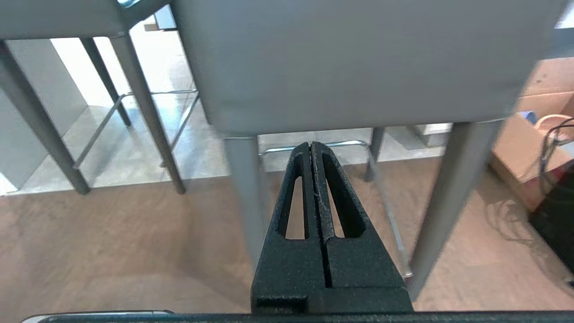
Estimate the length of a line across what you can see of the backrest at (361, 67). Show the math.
Real span ≈ 37.1 cm
Edges: (191, 67), (532, 67)
Span in the image = 532 - 191 = 341 px
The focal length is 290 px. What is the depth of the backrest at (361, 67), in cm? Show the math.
Distance = focal length · real span / span in the image = 290 · 37.1 / 341 = 31.6 cm
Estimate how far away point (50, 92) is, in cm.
118.1
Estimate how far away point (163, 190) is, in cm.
98.8
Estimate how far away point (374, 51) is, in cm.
28.8
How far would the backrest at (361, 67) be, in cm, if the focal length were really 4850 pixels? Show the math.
Distance = focal length · real span / span in the image = 4850 · 37.1 / 341 = 527.7 cm
